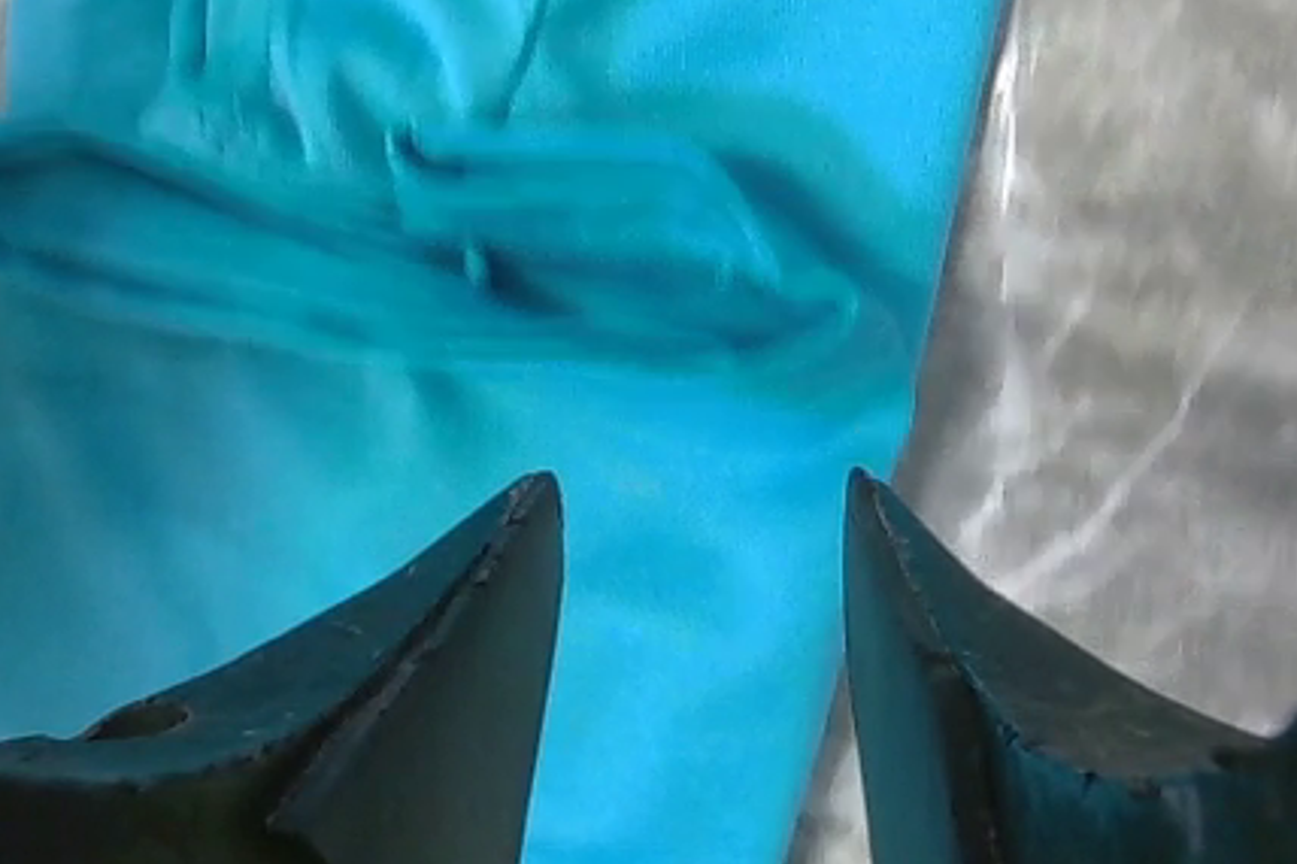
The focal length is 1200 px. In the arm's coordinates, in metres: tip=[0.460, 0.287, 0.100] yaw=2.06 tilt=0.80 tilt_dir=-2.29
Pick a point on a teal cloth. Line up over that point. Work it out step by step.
Teal cloth: at (504, 25)
Where the gripper would land: (837, 415)
Error right in the picture ≈ -0.061 m
Error up in the picture ≈ 0.069 m
Picture right, in the arm's axes = (cos(yaw), sin(yaw)) = (cos(2.06), sin(2.06)) = (-0.470, 0.883)
Picture up, in the arm's axes = (-sin(yaw), cos(yaw)) = (-0.883, -0.470)
Move = error right × picture right + error up × picture up = -0.061 × (-0.470, 0.883) + 0.069 × (-0.883, -0.470) = (-0.032, -0.086) m
New position = tip + move = (0.460, 0.287) + (-0.032, -0.086) = (0.428, 0.201) m
Distance to move = √((-0.032)² + (-0.086)²) = 0.092 m
Lined up already (within 0.02 m)? 0.092 ≥ 0.02, so no
